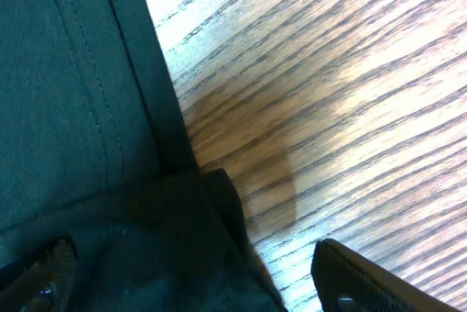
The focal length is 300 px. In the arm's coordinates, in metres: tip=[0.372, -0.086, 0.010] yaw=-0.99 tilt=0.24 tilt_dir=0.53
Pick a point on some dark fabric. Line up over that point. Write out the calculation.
Dark fabric: pixel (157, 234)
Going straight down, the gripper lands at: (191, 229)
Error right in the image ≈ -0.013 m
Error up in the image ≈ -0.002 m
Image right, in the arm's axes = (cos(yaw), sin(yaw)) = (cos(-0.99), sin(-0.99)) = (0.549, -0.836)
Image up, in the arm's axes = (-sin(yaw), cos(yaw)) = (0.836, 0.549)
Move = error right × image right + error up × image up = -0.013 × (0.549, -0.836) + (-0.002) × (0.836, 0.549) = (-0.009, 0.010) m
Target = tip + move = (0.372, -0.086) + (-0.009, 0.010) = (0.363, -0.076) m
Distance to move = √((-0.009)² + 0.010²) = 0.013 m
Lined up before moving (within 0.02 m)? 0.013 < 0.02, so yes
